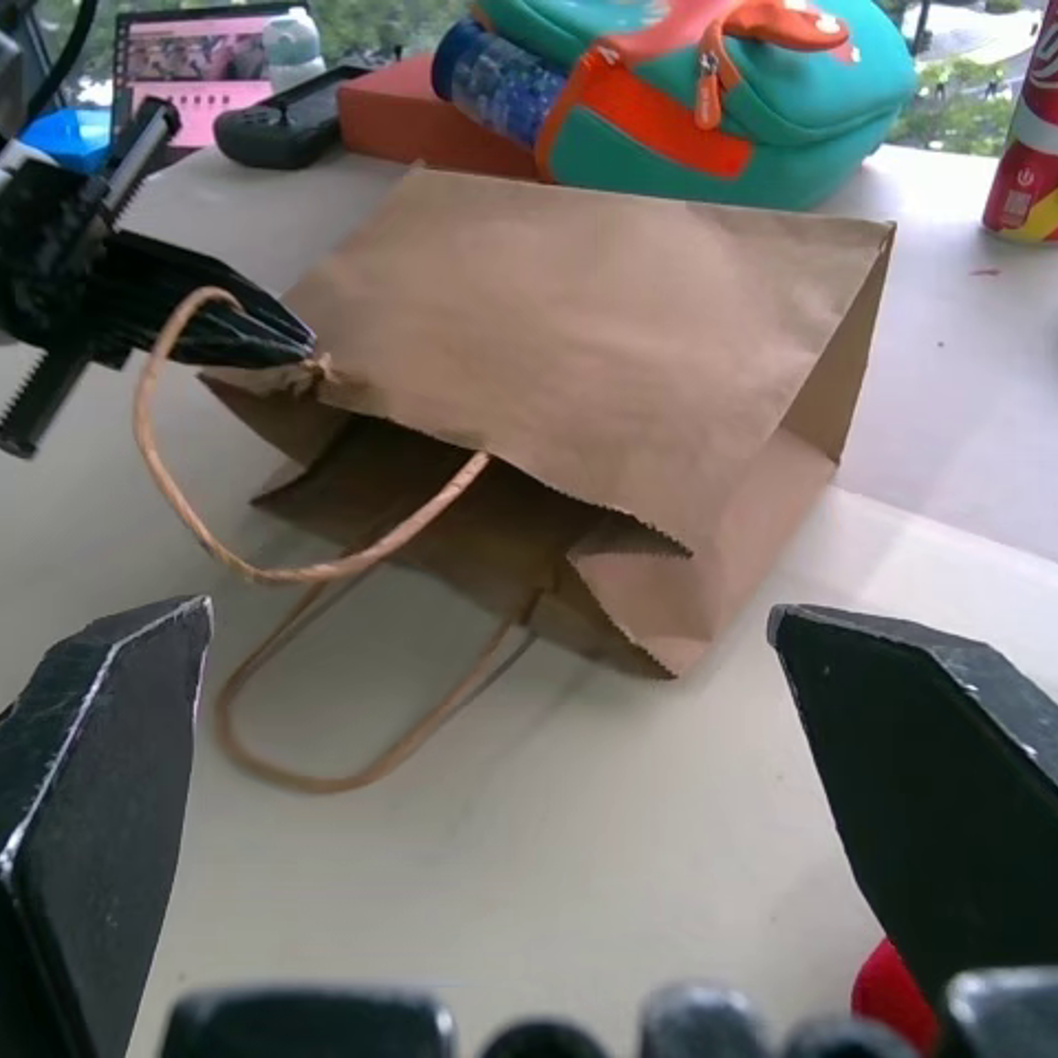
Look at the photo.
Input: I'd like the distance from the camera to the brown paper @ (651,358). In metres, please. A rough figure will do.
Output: 0.28
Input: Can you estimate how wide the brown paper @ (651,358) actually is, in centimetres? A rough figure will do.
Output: 20
